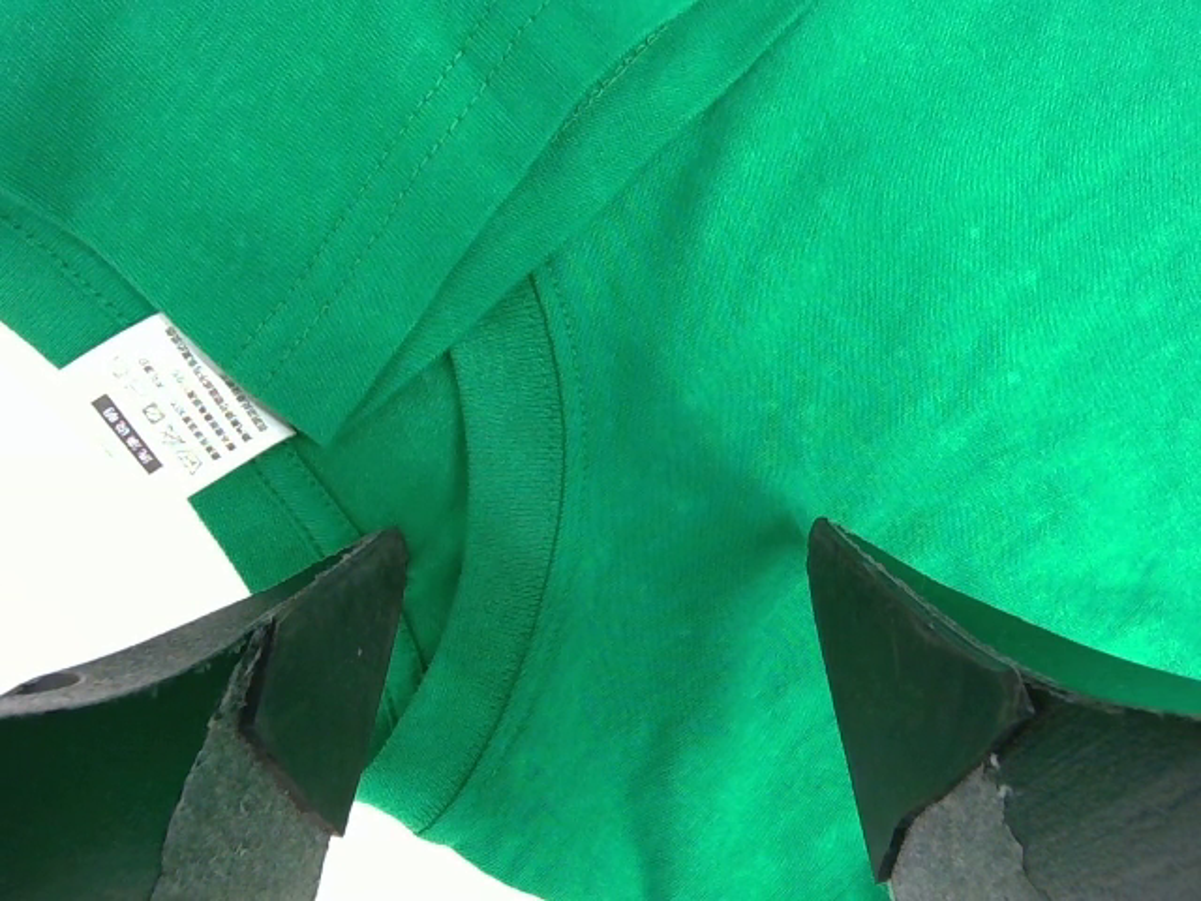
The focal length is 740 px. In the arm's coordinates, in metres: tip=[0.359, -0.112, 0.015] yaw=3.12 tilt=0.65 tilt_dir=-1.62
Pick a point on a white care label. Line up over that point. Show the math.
White care label: pixel (169, 417)
Where the gripper would land: (602, 545)
Gap right in the image ≈ -0.081 m
Gap up in the image ≈ 0.028 m
Image right, in the arm's axes = (cos(yaw), sin(yaw)) = (cos(3.12), sin(3.12)) = (-1.000, 0.022)
Image up, in the arm's axes = (-sin(yaw), cos(yaw)) = (-0.022, -1.000)
Move = gap right × image right + gap up × image up = -0.081 × (-1.000, 0.022) + 0.028 × (-0.022, -1.000) = (0.080, -0.030) m
Target = tip + move = (0.359, -0.112) + (0.080, -0.030) = (0.439, -0.142) m
Distance to move = √(0.080² + (-0.030)²) = 0.085 m
Lined up before moving (within 0.02 m)? 0.085 ≥ 0.02, so no
